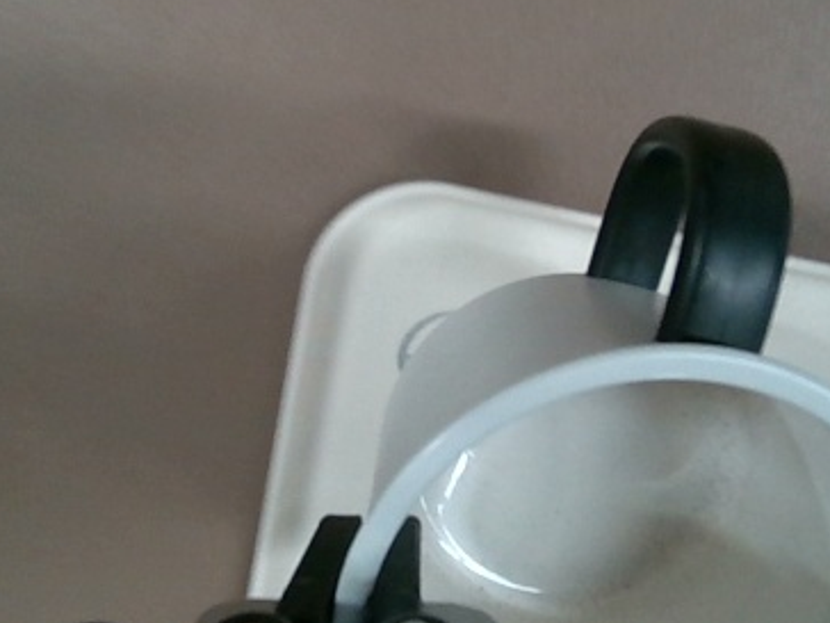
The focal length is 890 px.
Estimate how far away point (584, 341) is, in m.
0.120
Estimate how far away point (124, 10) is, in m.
0.250
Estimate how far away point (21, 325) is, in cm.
26.8
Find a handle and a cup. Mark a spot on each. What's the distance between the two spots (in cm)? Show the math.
Handle: at (712, 176), depth ≈ 11.5 cm
Cup: at (621, 482), depth ≈ 17.2 cm
Gap in the image plane ≈ 5.4 cm
Depth gap = 17.2 - 11.5 = 5.7 cm
Distance = √(gap in the image plane² + depth gap²) = √(5.4² + 5.7²) = 7.9 cm
